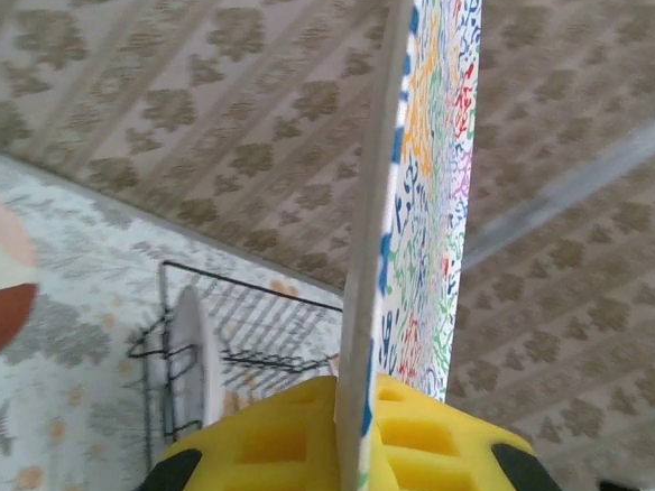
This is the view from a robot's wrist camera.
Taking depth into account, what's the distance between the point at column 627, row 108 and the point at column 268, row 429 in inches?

36.9 in

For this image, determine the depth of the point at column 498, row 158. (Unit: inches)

31.2 in

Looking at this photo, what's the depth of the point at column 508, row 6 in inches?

21.8 in

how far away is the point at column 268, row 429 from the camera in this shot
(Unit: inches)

2.8 in

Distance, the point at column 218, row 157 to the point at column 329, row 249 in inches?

13.1 in

